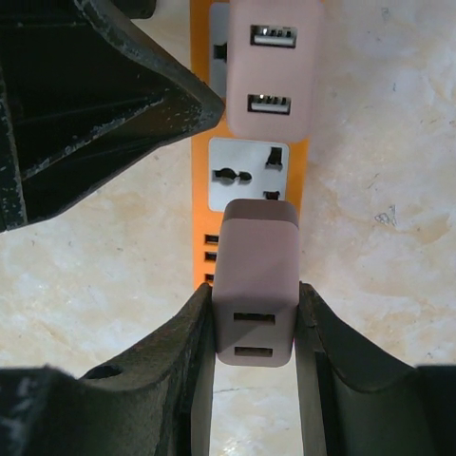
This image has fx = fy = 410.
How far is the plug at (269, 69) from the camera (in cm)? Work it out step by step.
Real size ≈ 2.4 cm
Opposite edges: (227, 67), (315, 72)
Apparent size = √((315 - 227)² + (72 - 67)²) = 88 px
Distance from the camera = focal length · real size / apparent size = 410 · 2.4 / 88 = 11.2 cm
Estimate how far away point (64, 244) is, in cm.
23.3
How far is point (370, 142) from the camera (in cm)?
19.7
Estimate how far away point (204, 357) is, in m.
0.09
